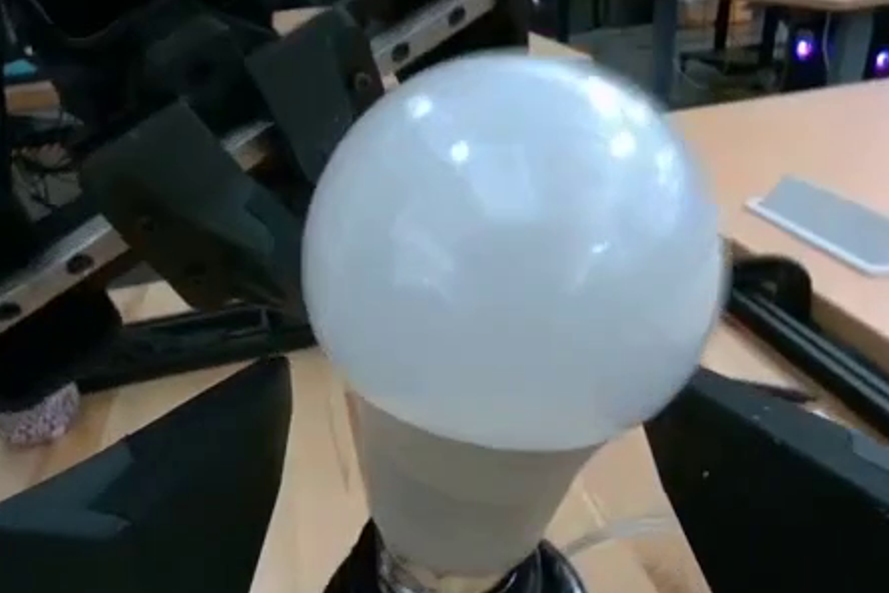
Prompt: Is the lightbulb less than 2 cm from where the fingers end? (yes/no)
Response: No

